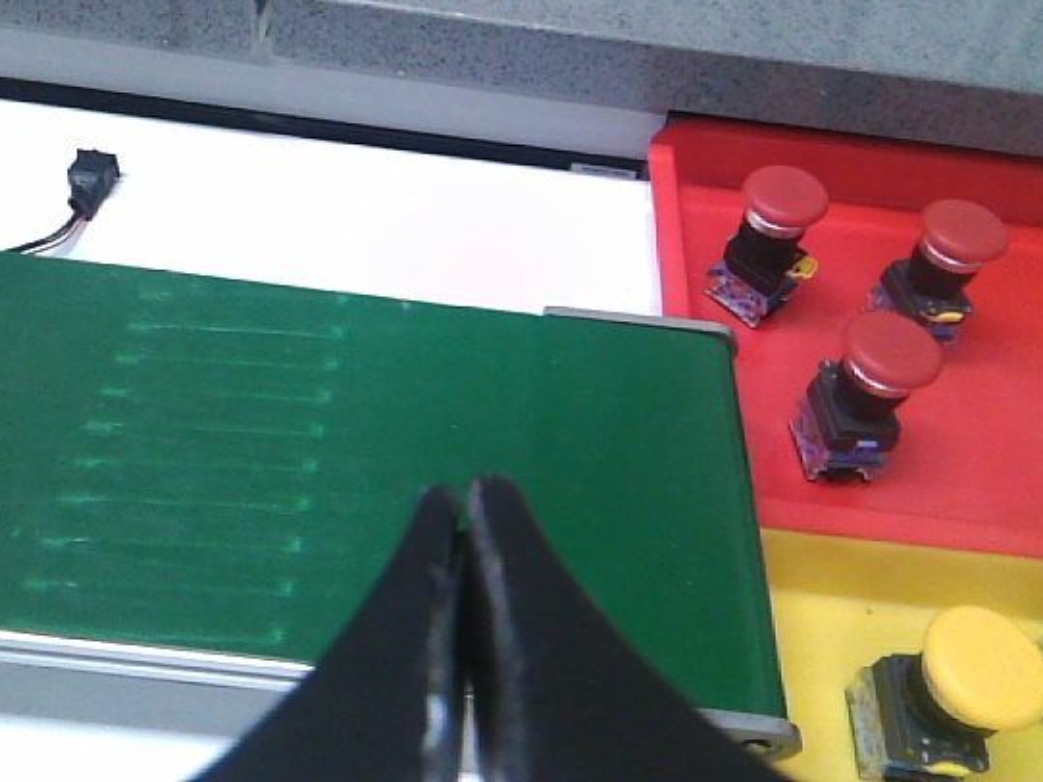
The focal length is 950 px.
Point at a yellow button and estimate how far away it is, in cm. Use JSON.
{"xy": [988, 675], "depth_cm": 28.8}
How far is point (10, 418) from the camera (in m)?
0.326
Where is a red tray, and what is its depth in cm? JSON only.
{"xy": [978, 474], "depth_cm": 42.7}
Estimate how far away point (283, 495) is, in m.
0.317
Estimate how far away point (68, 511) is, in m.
0.306
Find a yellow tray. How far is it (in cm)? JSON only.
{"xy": [855, 599], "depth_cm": 38.2}
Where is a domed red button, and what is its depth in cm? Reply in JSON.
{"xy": [786, 195], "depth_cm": 42.8}
